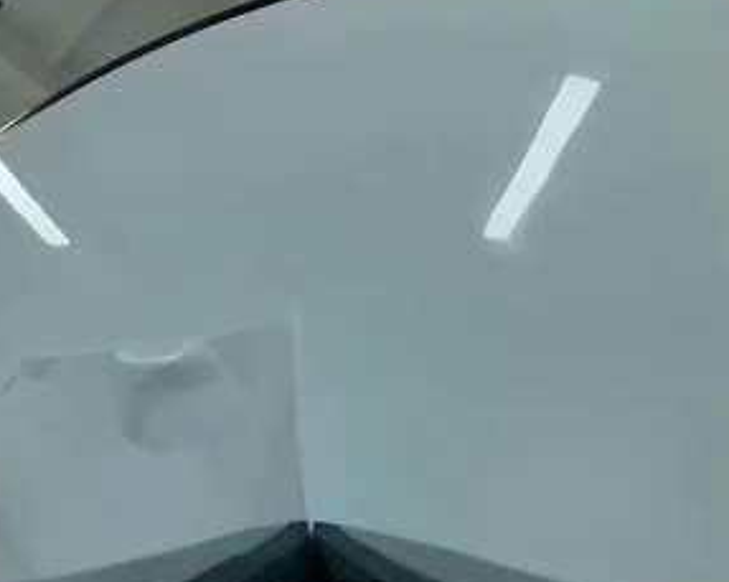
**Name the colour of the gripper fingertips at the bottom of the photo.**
black

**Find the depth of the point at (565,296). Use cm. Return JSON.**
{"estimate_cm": 14.6}

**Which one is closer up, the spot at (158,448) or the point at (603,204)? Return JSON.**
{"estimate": "spot at (158,448)"}

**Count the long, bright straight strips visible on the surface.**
two

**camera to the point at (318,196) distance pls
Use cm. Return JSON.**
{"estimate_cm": 19.1}

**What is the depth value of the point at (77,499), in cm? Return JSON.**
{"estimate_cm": 12.4}

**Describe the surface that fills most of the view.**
It is a smooth, glossy, pale grey surface with a curved edge at the top left.

